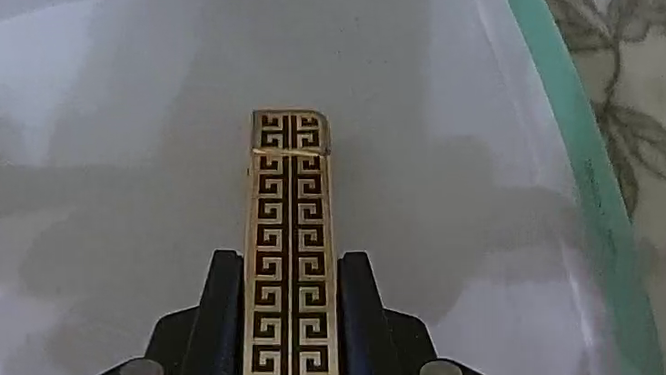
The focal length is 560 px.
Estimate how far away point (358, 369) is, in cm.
8.3
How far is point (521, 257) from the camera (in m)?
0.144
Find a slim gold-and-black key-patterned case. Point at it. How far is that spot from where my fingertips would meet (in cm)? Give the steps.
Where the fingertips would meet: at (286, 275), depth ≈ 12.9 cm
Slim gold-and-black key-patterned case: at (292, 253), depth ≈ 11.1 cm
Forward = object depth − fingertip depth = 11.1 − 12.9 = -1.8 cm
Right of the fingertips ≈ 0.1 cm
Down from the fingertips ≈ -1.0 cm
Straight-line distance = √(forward² + right² + down²) = √((-1.8)² + 0.1² + (-1.0)²) = 2.1 cm
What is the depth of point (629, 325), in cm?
11.6
